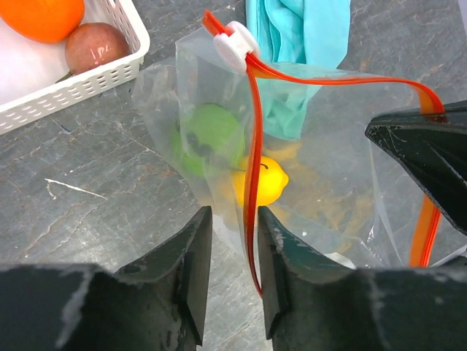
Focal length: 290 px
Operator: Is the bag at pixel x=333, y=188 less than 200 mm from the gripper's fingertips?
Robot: No.
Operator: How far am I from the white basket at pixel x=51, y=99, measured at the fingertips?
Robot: approx 242 mm
